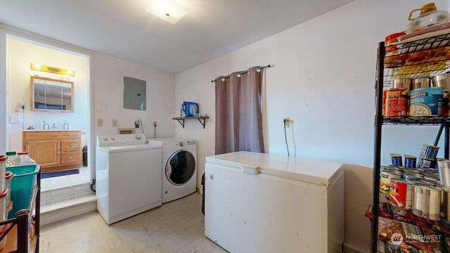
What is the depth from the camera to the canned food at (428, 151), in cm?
95.5
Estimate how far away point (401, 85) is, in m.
0.833
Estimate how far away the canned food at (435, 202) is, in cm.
71.9
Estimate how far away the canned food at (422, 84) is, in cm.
80.1
